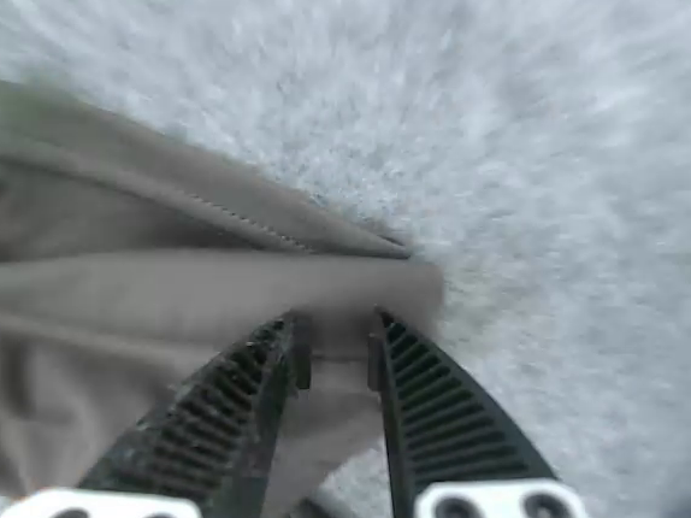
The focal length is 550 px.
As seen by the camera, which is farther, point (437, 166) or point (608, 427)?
point (608, 427)

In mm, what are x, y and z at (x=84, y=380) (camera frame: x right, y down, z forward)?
(-74, 35, 156)

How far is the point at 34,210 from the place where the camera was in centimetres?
13.7

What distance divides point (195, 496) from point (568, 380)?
0.116 meters

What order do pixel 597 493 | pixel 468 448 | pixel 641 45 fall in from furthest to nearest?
pixel 597 493, pixel 641 45, pixel 468 448

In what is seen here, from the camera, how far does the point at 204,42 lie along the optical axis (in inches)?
4.75

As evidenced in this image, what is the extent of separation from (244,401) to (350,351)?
5.0 cm

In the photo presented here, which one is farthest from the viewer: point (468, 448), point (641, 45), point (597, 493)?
point (597, 493)

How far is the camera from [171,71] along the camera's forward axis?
0.405 ft

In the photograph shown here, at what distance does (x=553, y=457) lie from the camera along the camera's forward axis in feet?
0.565

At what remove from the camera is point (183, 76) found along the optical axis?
124 millimetres

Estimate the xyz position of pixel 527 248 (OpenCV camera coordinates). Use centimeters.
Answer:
(4.6, -0.3, 14.0)

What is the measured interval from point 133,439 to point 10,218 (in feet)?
0.264

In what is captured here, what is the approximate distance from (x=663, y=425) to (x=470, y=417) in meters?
0.104

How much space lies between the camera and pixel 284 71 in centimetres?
12.3

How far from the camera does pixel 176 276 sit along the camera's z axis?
0.462ft

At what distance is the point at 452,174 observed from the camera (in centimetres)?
13.2

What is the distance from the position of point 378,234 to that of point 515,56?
5.1 centimetres

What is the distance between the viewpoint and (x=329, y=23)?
11.8cm

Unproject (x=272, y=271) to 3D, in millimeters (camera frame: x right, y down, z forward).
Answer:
(-18, 3, 138)

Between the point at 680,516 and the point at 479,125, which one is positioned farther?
the point at 680,516

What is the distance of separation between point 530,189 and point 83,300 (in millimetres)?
118
